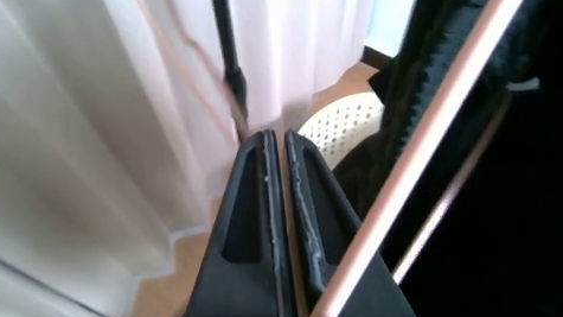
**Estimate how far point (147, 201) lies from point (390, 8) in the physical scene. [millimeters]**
Roughly 1128 mm.

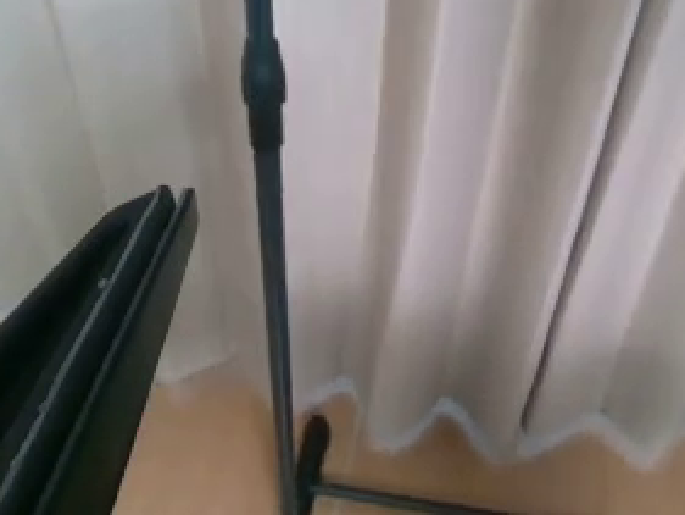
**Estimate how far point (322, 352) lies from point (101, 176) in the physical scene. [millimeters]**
Roughly 431 mm.

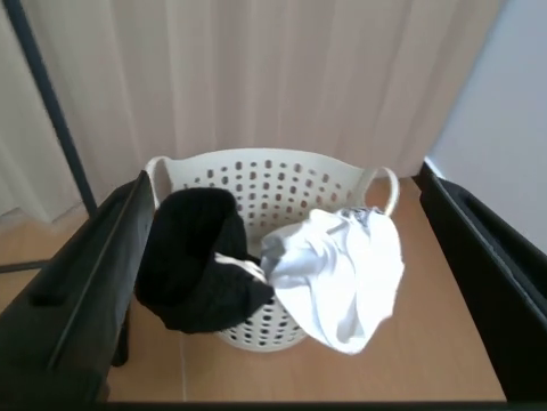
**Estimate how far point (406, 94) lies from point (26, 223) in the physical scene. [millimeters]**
Roughly 1148 mm.

